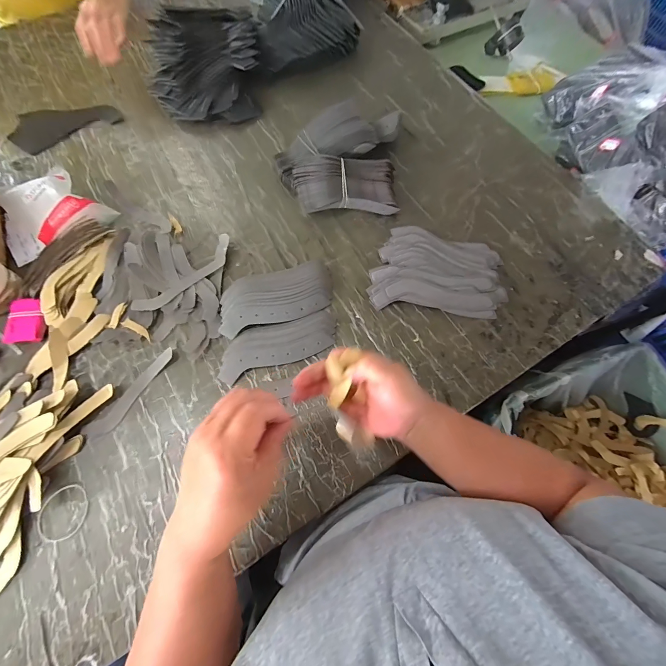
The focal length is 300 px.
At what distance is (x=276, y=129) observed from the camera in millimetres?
603

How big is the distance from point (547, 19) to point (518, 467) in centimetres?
157.5

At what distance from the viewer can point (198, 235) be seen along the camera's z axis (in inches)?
20.42

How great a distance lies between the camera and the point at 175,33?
0.60m

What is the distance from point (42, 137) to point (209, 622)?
84.5 centimetres

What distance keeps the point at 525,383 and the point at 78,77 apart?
1.09 metres

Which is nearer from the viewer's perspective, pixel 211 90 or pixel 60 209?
pixel 60 209

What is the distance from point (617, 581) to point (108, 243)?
69.1 centimetres

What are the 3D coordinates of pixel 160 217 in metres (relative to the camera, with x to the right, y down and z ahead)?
(-0.298, -0.201, 0.524)

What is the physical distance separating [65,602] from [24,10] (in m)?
1.24

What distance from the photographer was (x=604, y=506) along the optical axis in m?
0.26

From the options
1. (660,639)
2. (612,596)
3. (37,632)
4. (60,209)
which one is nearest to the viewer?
(660,639)

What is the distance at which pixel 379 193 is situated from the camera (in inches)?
20.75

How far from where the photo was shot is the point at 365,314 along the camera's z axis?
0.47 meters

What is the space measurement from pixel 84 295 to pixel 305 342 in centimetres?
34.4

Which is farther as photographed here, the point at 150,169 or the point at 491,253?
the point at 150,169

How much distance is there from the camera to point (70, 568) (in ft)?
1.15

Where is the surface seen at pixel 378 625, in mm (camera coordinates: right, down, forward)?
(31, 198, 205)

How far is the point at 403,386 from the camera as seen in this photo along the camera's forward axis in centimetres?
28.9

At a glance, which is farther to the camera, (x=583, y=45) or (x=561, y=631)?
(x=583, y=45)

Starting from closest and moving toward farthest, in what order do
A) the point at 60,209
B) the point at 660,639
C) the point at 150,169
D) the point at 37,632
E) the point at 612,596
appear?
the point at 660,639, the point at 612,596, the point at 37,632, the point at 60,209, the point at 150,169

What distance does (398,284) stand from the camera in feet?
1.52

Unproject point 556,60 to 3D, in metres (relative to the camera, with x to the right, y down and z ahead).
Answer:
(0.816, -0.996, 1.105)
